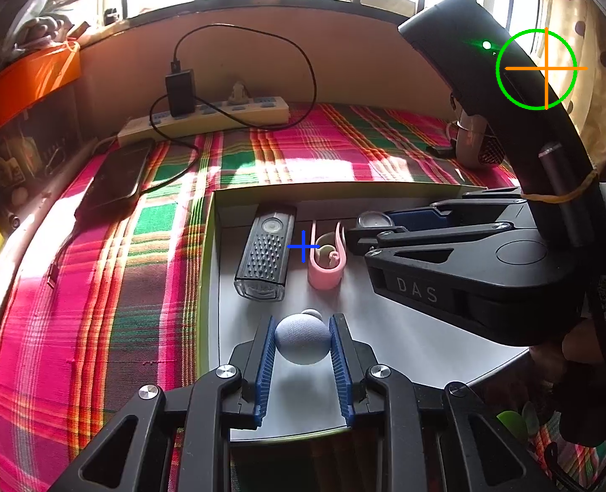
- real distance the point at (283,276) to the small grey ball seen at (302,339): 3.8cm
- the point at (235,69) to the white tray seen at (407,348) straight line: 47.2cm
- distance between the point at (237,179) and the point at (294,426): 20.6cm
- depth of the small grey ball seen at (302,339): 10.6cm
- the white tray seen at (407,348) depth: 13.0cm
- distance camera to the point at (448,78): 5.2cm
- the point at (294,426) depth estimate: 10.0cm
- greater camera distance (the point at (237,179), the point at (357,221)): the point at (237,179)
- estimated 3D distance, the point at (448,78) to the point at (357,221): 12.3cm
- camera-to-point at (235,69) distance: 36.7cm
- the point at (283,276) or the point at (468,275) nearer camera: the point at (468,275)
